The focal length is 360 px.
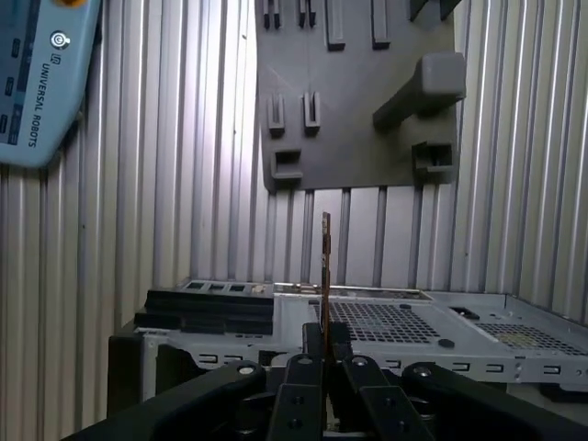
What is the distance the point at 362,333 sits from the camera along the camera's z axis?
256 millimetres

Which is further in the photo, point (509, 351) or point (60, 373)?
point (60, 373)

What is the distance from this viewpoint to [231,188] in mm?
382

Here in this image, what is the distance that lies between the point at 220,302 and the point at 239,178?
167 millimetres

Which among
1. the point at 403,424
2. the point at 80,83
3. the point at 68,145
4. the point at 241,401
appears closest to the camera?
the point at 403,424

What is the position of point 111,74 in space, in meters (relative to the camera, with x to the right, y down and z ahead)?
(-0.187, -0.152, 0.367)

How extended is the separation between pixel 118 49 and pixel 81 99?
68 mm

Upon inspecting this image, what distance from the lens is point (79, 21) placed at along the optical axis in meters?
0.332

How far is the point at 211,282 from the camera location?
0.368 meters

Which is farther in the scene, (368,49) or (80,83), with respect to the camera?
(368,49)

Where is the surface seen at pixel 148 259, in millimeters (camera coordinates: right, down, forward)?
(-154, 37, 382)

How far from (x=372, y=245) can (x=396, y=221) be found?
0.036 m

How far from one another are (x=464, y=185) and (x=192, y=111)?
299 mm

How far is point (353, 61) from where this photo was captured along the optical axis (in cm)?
37.2

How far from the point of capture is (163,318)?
0.235m

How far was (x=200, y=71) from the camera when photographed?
1.220 ft

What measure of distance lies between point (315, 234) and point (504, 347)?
0.202 metres

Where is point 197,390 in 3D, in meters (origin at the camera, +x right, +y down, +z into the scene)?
(-0.025, 0.043, 0.094)

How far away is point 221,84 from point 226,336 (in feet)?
0.859

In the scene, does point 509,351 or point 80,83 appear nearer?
point 509,351

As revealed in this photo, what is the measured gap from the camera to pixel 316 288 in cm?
37.5

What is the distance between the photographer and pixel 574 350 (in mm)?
252

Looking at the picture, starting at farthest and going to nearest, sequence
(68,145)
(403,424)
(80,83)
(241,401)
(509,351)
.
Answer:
(68,145), (80,83), (509,351), (241,401), (403,424)
